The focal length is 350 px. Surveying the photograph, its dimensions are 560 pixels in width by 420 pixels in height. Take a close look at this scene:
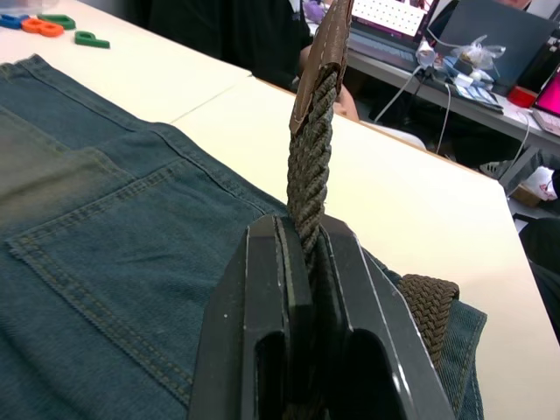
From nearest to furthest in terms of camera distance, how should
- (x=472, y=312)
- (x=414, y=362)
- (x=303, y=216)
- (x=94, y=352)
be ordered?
(x=414, y=362)
(x=303, y=216)
(x=94, y=352)
(x=472, y=312)

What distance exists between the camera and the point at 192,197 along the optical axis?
289 mm

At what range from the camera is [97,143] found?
0.308 meters

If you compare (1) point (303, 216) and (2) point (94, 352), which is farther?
(2) point (94, 352)

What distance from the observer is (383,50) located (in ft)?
3.946

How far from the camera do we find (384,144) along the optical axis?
0.515 metres

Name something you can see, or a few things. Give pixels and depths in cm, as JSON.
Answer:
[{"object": "braided belt", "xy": [308, 175], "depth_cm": 7.9}]

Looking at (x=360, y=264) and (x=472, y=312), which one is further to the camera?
(x=472, y=312)

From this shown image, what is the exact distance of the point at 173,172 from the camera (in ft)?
0.999

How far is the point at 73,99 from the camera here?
1.169ft

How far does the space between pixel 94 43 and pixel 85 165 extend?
0.987ft

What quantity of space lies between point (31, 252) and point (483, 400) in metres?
0.306

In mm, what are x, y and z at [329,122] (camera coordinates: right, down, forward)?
(12, -20, 82)

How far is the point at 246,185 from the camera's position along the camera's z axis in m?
0.322

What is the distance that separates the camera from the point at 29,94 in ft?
1.121

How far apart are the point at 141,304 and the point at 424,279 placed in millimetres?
172

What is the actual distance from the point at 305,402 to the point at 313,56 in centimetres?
8.1

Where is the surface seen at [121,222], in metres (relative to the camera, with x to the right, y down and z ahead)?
(-0.110, 0.010, 0.244)
